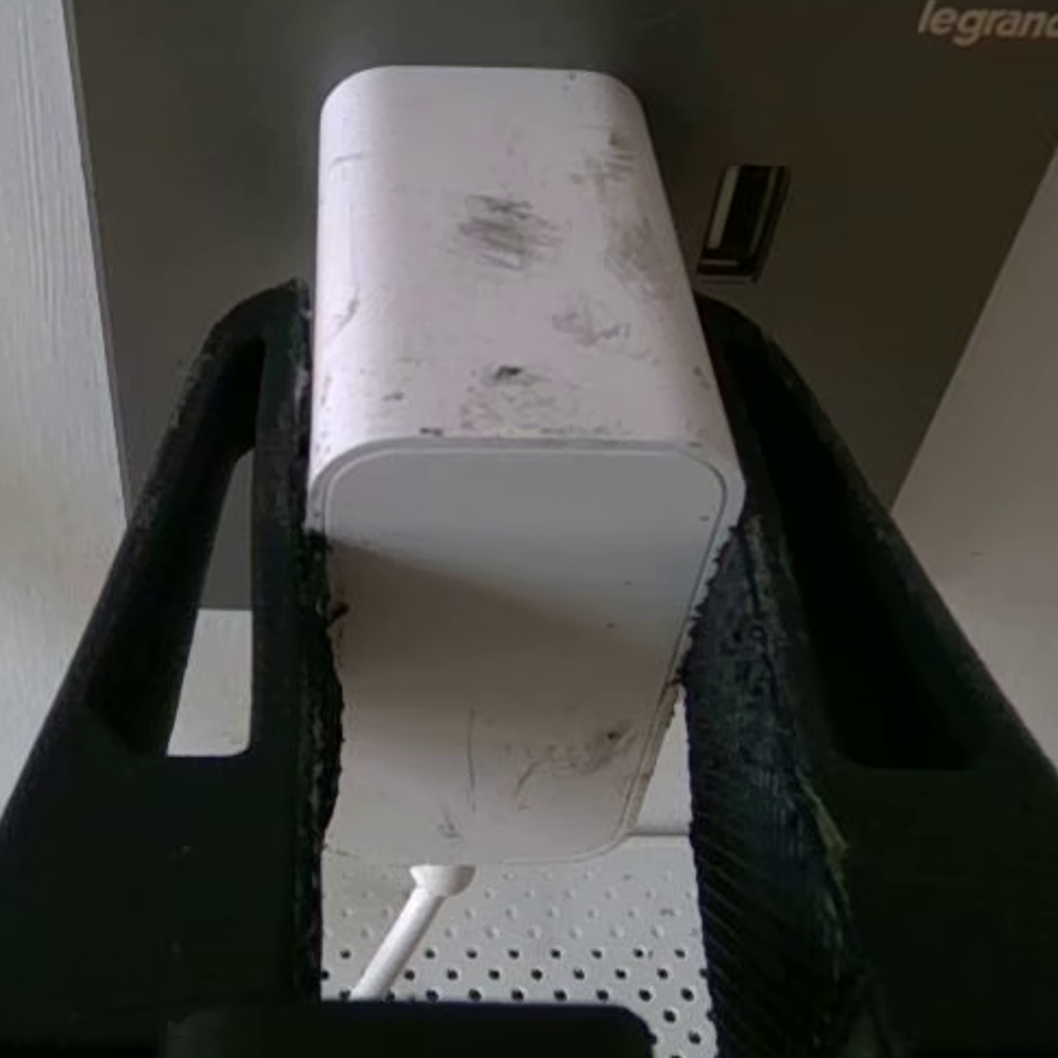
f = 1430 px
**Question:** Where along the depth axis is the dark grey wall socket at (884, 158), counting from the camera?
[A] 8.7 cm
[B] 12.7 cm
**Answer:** B

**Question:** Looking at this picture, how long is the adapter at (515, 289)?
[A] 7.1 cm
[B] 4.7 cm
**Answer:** A

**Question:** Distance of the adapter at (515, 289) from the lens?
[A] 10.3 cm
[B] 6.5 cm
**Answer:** A

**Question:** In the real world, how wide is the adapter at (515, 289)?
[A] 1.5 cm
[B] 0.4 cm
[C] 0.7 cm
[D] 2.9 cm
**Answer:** D

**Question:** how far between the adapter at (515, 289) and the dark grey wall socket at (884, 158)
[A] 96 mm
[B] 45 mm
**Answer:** B

